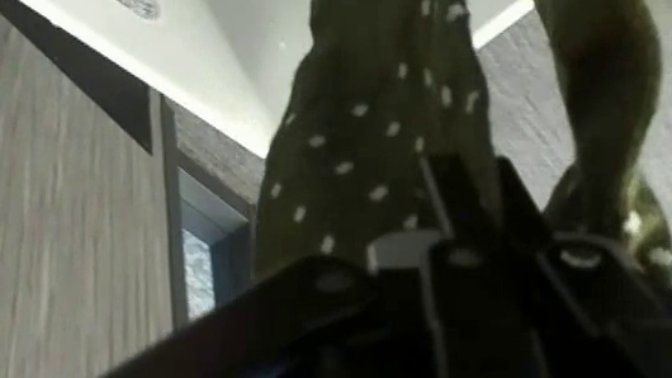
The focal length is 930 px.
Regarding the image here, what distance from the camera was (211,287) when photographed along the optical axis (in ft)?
5.317

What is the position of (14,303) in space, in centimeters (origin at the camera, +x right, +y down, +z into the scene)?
(-27.7, 9.8, 80.5)

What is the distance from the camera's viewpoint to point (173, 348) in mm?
108

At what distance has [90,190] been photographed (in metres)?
1.012

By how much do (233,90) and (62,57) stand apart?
69.7cm

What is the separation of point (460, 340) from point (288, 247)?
8.7 centimetres

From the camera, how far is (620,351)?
0.341 ft

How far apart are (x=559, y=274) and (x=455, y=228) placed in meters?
0.018

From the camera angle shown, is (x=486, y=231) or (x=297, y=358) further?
(x=486, y=231)

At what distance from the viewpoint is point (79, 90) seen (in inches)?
43.08

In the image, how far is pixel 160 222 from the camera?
113.6 centimetres

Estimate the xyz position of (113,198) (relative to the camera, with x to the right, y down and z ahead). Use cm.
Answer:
(-25.4, 1.0, 105.5)

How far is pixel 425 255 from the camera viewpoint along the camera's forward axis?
0.429ft

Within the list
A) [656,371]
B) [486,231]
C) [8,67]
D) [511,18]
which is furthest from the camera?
[8,67]

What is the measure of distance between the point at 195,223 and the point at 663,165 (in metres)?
1.050

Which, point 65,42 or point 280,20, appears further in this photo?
point 65,42

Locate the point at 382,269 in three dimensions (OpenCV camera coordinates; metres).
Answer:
(0.007, 0.011, 0.136)

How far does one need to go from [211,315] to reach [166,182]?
1.129 metres

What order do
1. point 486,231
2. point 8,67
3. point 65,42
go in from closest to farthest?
1. point 486,231
2. point 8,67
3. point 65,42

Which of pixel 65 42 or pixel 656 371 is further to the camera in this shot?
pixel 65 42

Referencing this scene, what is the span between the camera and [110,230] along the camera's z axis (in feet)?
3.335

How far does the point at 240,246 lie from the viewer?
1.630 metres

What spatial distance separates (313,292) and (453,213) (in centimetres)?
3.6
